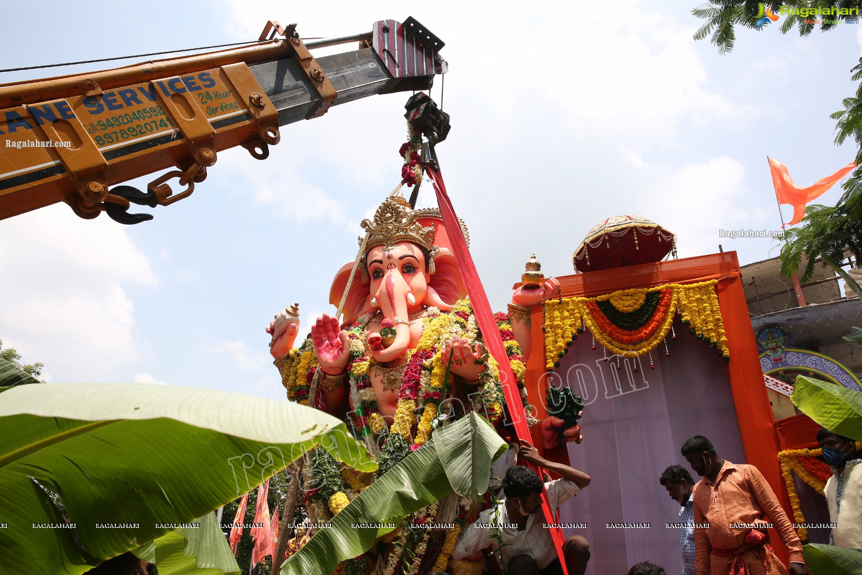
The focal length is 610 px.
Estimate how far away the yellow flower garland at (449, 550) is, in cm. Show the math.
Edge pixels: (458, 523), (438, 571)
Real span ≈ 42.4 cm
Span in pixels = √((458 - 438)² + (571 - 523)²) = 52 px
Distance = focal length × real span / span in pixels = 610 × 42.4 / 52 = 497.4 cm
